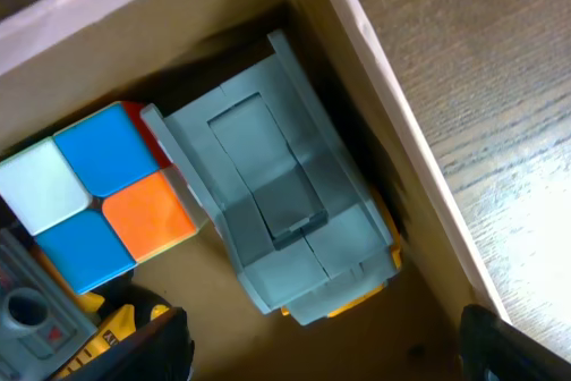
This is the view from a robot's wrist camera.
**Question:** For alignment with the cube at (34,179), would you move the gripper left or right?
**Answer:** left

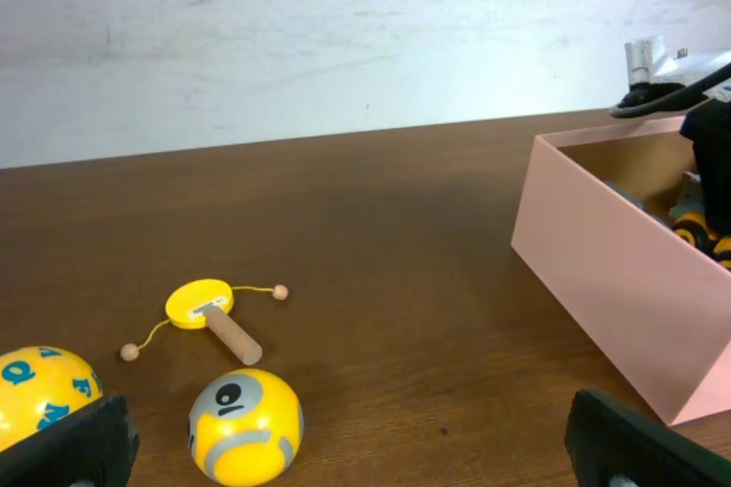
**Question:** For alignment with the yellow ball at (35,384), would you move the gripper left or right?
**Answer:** left

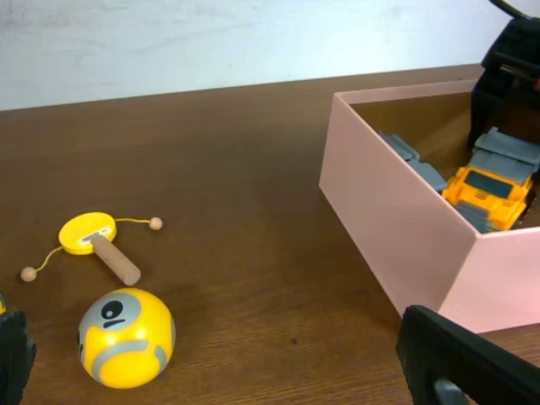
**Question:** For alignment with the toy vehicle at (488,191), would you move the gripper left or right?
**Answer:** right

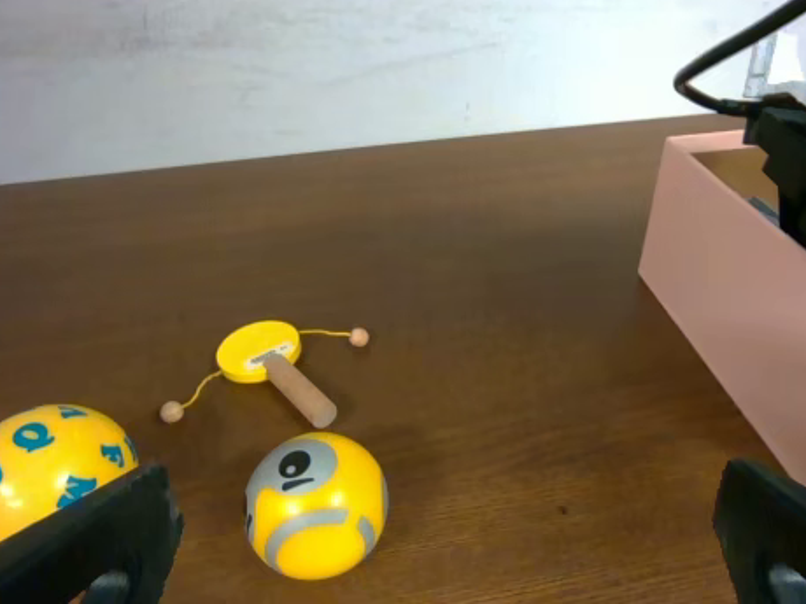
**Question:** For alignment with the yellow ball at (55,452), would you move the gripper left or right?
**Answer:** left

